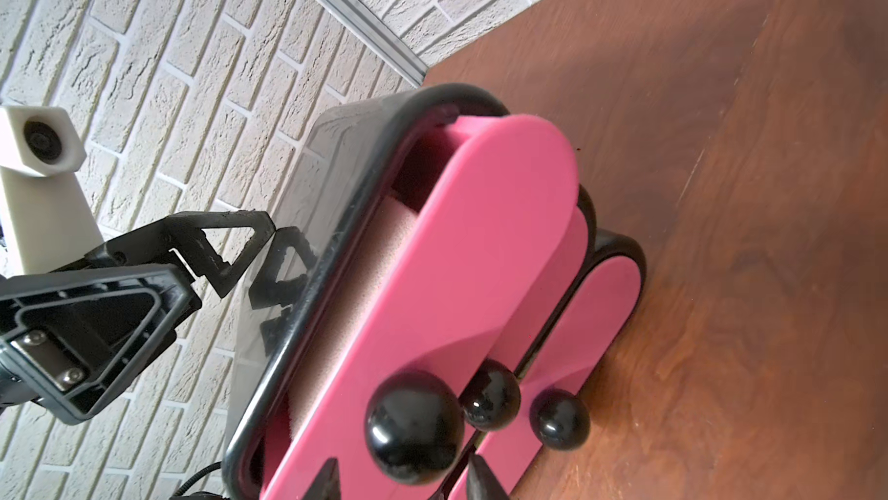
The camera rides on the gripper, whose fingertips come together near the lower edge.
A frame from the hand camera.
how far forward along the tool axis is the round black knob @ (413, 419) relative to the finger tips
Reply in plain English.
Projected onto the approach axis, the distance from the fingertips to the round black knob @ (413, 419) comes to 0.4 in.
